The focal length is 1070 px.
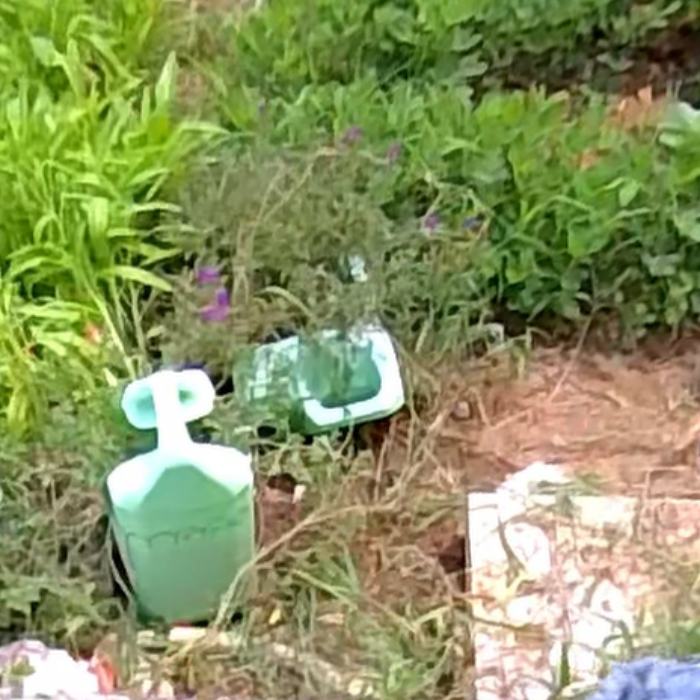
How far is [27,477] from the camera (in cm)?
126.4

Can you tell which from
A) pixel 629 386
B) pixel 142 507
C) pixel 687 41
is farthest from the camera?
pixel 687 41

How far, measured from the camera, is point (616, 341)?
1.61m

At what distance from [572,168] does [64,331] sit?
0.78 metres

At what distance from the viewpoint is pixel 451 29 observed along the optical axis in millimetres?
1776

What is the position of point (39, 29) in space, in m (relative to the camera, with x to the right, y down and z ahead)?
(-0.573, -0.579, 2.024)

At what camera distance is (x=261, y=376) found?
1420 millimetres

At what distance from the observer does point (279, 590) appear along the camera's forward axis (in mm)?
1322

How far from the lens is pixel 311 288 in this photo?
144.5 cm

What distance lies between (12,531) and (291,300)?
47.0 cm

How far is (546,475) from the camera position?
1410 mm

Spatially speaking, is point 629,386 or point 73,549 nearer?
point 73,549

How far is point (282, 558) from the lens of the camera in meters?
1.32

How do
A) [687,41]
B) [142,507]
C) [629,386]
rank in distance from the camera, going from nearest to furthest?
[142,507] → [629,386] → [687,41]

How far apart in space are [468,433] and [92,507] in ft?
1.80

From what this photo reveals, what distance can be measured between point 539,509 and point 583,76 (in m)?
0.94

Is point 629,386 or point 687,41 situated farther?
point 687,41

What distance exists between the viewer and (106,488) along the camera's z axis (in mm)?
1221

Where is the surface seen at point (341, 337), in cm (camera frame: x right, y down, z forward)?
(-1.3, -1.3, 145.0)

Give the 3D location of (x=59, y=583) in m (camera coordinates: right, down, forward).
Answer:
(-0.353, 0.283, 1.256)

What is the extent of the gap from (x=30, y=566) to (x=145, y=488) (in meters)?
0.19

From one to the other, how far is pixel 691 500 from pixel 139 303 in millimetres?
798
